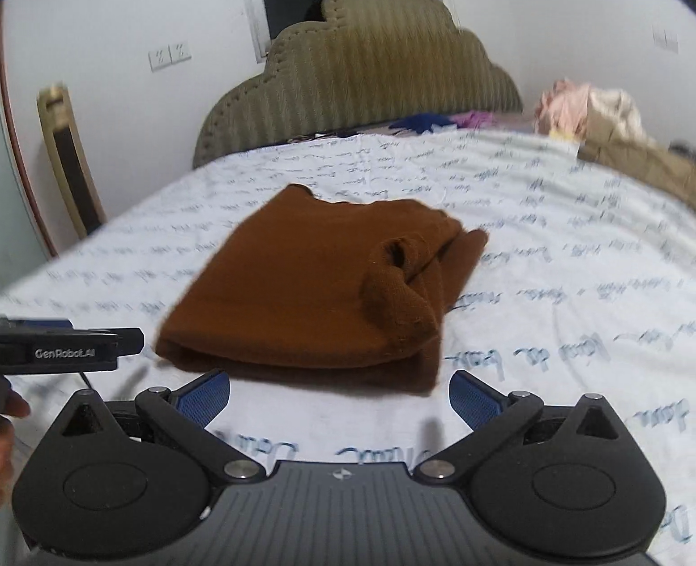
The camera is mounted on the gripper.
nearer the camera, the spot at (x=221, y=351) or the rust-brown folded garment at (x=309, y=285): the spot at (x=221, y=351)
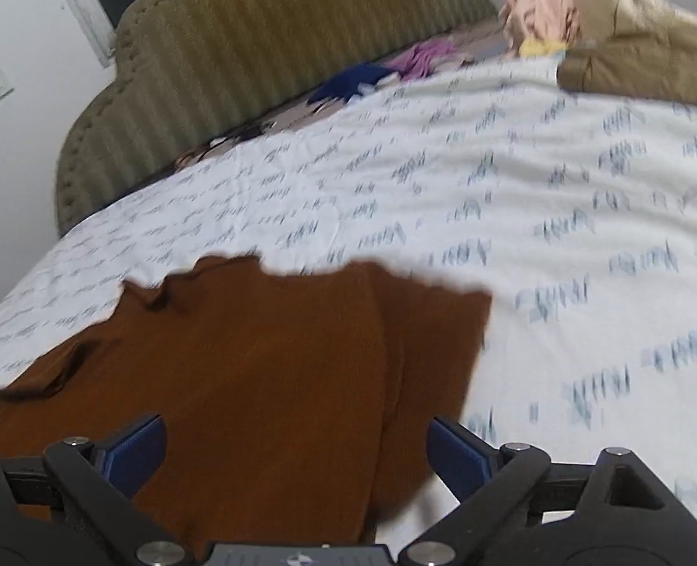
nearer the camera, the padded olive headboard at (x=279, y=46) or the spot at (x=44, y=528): the spot at (x=44, y=528)
